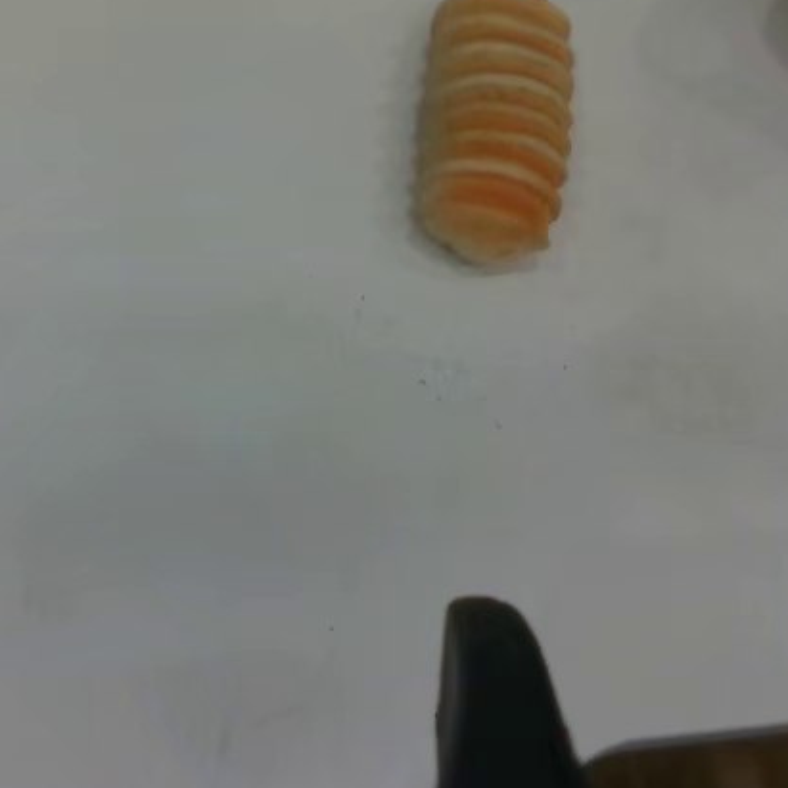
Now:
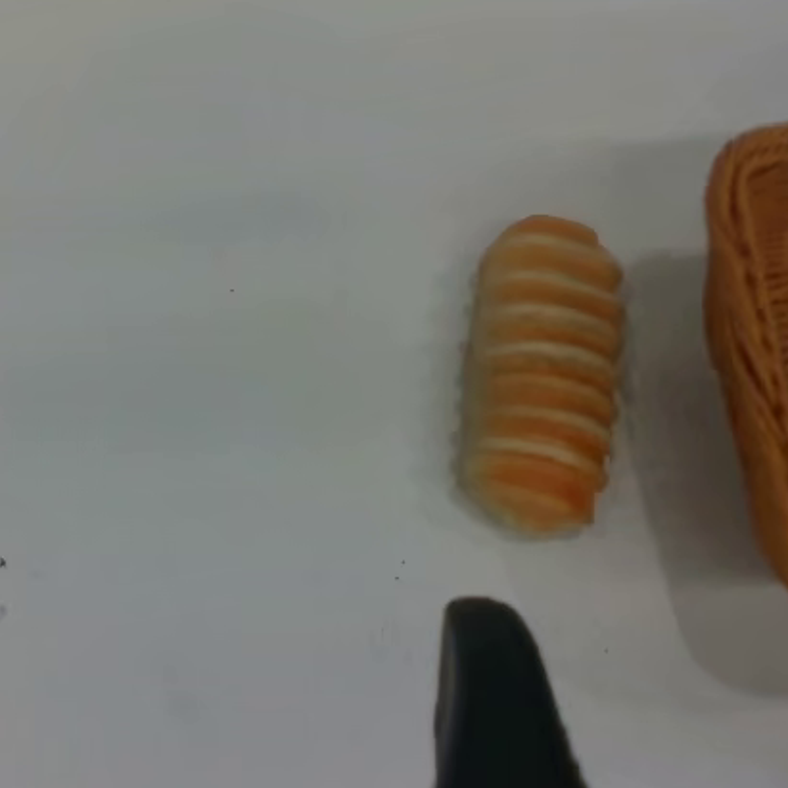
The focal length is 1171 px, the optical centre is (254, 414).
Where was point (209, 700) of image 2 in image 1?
[172, 424]
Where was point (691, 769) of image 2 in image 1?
[651, 475]
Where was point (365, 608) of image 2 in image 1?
[325, 340]
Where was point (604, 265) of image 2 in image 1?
[554, 15]
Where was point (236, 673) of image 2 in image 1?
[198, 400]
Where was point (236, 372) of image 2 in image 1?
[193, 133]
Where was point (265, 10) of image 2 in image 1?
out of view
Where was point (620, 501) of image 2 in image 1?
[575, 240]
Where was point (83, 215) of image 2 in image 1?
out of view
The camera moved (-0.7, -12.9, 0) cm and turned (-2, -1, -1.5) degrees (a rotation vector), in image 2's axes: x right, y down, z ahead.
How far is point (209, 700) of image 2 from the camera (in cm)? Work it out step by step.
Same point in image 1: (172, 424)
Lens distortion: small
Without the rotation = (172, 424) rotated by (2, 1, 1.5) degrees = (193, 381)
Shift in y = 381 - 700 = -319 px
Pixels from centre = 381 - 414 = -33 px
Depth = (focal length * move down - pixels from centre * move ahead) / shift = (1171 * (-12.9) - (-33) * 0) / (-319) = (-15105.9 - 0) / (-319) = -15105.9 / (-319) = 47.4 cm
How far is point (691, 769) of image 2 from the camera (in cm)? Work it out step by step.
Same point in image 1: (651, 475)
Lens distortion: small
Without the rotation = (651, 475) rotated by (2, 1, 1.5) degrees = (672, 445)
Shift in y = 445 - 769 = -324 px
Pixels from centre = 445 - 414 = 31 px
Depth = (focal length * move down - pixels from centre * move ahead) / shift = (1171 * (-12.9) - 31 * 0) / (-324) = (-15105.9 - 0) / (-324) = -15105.9 / (-324) = 46.6 cm
